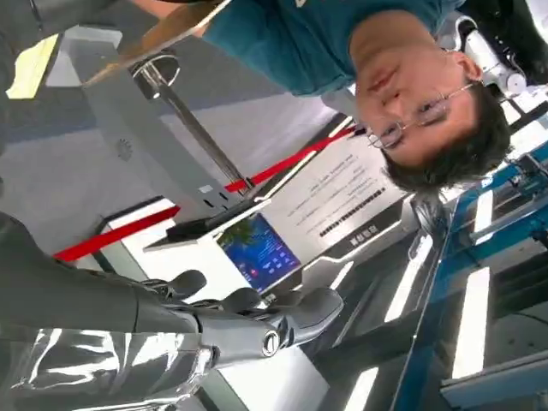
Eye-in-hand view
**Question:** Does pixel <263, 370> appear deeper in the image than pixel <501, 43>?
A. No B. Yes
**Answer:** B

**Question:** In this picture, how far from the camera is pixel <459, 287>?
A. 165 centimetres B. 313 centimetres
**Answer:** B

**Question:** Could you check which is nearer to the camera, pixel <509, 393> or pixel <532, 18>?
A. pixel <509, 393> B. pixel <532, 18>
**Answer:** B

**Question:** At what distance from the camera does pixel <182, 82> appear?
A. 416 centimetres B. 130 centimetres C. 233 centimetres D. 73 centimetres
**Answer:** C

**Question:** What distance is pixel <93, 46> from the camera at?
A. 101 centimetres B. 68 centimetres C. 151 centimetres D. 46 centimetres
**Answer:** C

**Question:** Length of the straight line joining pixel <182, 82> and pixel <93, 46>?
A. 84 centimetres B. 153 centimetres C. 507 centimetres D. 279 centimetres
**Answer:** A

